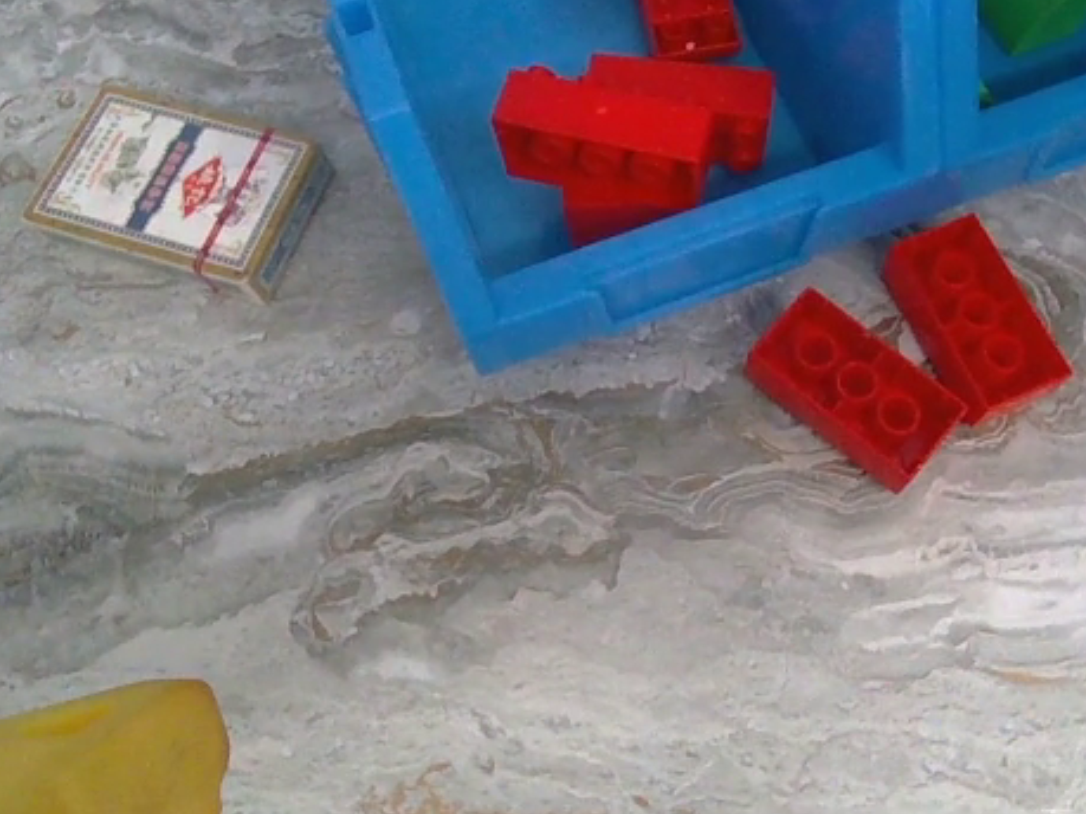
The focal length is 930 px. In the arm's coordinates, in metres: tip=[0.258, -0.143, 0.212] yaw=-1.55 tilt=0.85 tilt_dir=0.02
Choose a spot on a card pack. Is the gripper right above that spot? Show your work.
Card pack: pixel (178, 185)
Spot straight below the gripper: (681, 761)
Gap right in the picture ≈ -0.175 m
Gap up in the picture ≈ 0.186 m
Picture right, in the arm's axes = (cos(yaw), sin(yaw)) = (cos(-1.55), sin(-1.55)) = (0.021, -1.000)
Picture up, in the arm's axes = (-sin(yaw), cos(yaw)) = (1.000, 0.021)
Move = gap right * picture right + gap up * picture up = -0.175 * (0.021, -1.000) + 0.186 * (1.000, 0.021) = (0.182, 0.179) m
New position = tip + move = (0.258, -0.143) + (0.182, 0.179) = (0.440, 0.036) m
Distance to move = sqrt(0.182^2 + 0.179^2) = 0.255 m
Lined up (within 0.02 m)? 0.255 >= 0.02, so no
